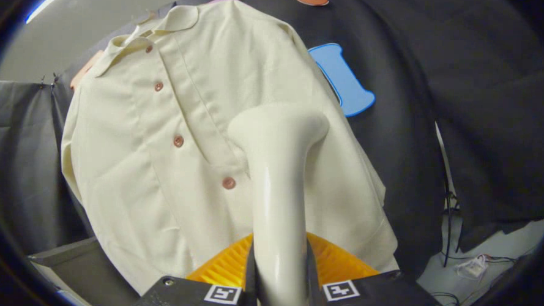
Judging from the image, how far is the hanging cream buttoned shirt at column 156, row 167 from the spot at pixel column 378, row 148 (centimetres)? It comes to 58.8 centimetres.
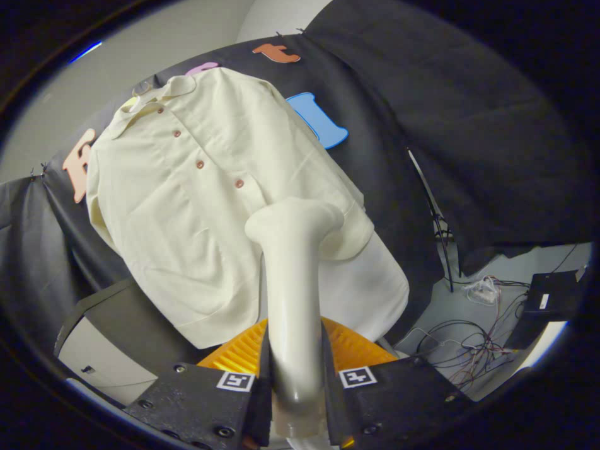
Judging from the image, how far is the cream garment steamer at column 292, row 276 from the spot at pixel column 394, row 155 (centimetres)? It comes to 80.1 centimetres.
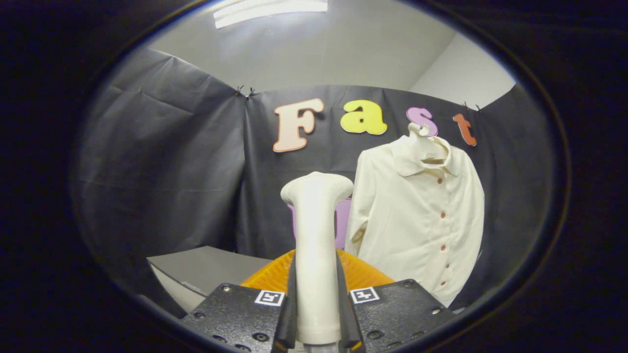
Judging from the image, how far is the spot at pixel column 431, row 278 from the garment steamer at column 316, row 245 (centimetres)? It comes to 38.0 centimetres.
